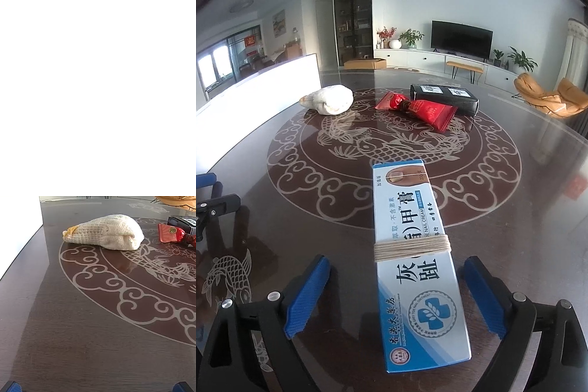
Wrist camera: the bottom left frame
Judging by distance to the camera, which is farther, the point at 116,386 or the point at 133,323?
the point at 133,323

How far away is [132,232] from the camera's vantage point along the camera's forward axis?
21.3cm

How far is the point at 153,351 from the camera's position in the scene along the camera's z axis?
12.0cm

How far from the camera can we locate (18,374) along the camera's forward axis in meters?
0.11

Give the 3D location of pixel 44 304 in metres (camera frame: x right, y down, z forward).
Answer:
(-0.047, 0.008, 0.155)

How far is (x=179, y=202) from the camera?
4.975 feet

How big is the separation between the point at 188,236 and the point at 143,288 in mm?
153

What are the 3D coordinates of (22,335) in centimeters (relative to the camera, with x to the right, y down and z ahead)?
(-6.0, 3.1, 13.0)

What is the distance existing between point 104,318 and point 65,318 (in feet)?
0.10

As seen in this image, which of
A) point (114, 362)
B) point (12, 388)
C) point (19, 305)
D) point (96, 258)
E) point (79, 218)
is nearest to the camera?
point (12, 388)

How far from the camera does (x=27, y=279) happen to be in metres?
0.18

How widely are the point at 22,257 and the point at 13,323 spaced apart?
0.386 ft

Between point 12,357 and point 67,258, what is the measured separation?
0.13 meters

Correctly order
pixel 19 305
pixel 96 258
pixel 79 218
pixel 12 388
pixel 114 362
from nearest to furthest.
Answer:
pixel 12 388 → pixel 114 362 → pixel 19 305 → pixel 96 258 → pixel 79 218

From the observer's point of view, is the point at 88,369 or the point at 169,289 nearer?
the point at 88,369

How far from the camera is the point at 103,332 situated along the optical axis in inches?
5.22

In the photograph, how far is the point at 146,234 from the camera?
0.28 metres

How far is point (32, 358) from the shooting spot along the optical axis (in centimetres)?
11.5

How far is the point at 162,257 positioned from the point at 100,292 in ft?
0.36

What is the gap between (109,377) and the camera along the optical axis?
0.347 feet

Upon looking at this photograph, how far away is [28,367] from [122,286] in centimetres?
11.1

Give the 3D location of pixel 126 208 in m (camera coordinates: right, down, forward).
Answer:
(0.068, -0.214, 0.405)

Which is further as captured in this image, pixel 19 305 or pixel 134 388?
pixel 19 305
